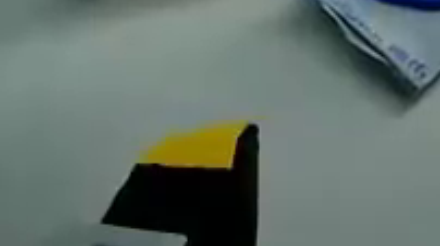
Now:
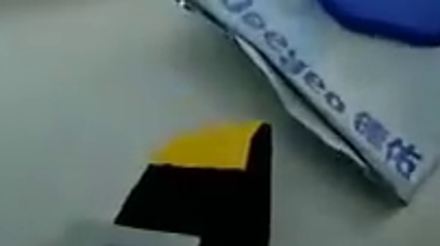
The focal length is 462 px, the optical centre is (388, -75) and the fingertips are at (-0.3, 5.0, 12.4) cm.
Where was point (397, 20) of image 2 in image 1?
out of view
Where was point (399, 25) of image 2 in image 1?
out of view
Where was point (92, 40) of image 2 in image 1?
[229, 17]
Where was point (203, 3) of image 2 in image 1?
out of view
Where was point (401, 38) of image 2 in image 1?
[415, 5]
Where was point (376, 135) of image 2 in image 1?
[401, 56]
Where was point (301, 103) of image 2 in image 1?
[358, 37]
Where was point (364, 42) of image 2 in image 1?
[393, 8]
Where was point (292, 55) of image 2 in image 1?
[351, 12]
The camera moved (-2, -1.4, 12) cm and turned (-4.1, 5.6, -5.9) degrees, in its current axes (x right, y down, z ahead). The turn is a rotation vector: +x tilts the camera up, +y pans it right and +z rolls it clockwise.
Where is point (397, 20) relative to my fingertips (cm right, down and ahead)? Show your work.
Match in image 1: out of view, so can't triangulate
Depth by eye: about 17.8 cm
Right of the camera = (x - centre x) * depth / focal length = (397 - 388) * 17.8 / 462 = 0.3 cm
Down from the camera = (y - centre y) * depth / focal length = (20 - (-75)) * 17.8 / 462 = 3.7 cm
Offset = (right, down, depth) - fingertips = (0.3, 3.7, 17.8) - (-0.3, 5.0, 12.4) = (0.6, -1.3, 5.4) cm
Would the fingertips close on that exact spot? no
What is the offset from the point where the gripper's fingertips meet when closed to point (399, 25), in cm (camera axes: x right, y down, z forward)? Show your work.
Match in image 1: out of view, so can't triangulate
Depth by eye: about 17.8 cm
Right of the camera = (x - centre x) * depth / focal length = (399 - 388) * 17.8 / 462 = 0.4 cm
Down from the camera = (y - centre y) * depth / focal length = (25 - (-75)) * 17.8 / 462 = 3.9 cm
Offset = (right, down, depth) - fingertips = (0.4, 3.9, 17.8) - (-0.3, 5.0, 12.4) = (0.7, -1.1, 5.4) cm
Would the fingertips close on that exact spot? no
